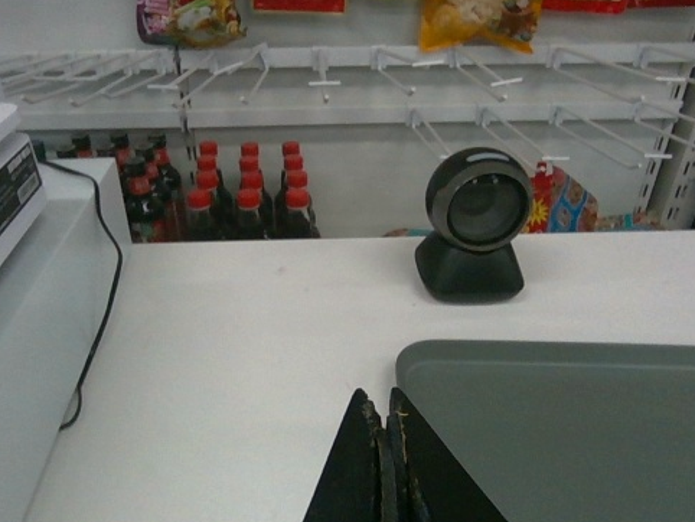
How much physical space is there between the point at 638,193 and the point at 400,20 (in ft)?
1.92

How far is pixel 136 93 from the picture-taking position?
3.109 ft

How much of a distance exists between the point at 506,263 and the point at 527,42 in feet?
1.80

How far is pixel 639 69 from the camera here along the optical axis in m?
1.03

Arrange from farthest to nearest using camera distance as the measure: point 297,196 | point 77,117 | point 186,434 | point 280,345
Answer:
point 77,117 > point 297,196 > point 280,345 > point 186,434

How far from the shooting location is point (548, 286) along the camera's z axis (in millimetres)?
561

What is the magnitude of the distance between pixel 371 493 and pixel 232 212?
0.77 m

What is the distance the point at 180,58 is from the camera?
3.001 feet

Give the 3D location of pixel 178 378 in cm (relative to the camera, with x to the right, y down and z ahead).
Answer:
(-12.9, 9.0, 43.6)

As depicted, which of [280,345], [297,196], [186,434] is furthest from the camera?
[297,196]

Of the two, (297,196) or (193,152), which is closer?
(297,196)

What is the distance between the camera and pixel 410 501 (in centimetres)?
7.9

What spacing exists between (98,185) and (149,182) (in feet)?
1.52

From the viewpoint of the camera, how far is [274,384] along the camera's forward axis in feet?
1.43

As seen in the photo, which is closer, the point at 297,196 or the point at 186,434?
the point at 186,434

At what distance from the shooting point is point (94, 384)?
0.43 meters

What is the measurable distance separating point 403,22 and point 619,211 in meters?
0.58

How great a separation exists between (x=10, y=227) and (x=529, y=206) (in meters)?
0.39

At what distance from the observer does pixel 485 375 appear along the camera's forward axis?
44.7 centimetres

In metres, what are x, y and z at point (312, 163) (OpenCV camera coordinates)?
(-0.064, -0.175, 1.050)

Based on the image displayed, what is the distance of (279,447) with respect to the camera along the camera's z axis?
385mm

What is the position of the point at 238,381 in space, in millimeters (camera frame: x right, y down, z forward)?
(-83, 92, 437)

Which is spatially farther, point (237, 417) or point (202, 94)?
point (202, 94)
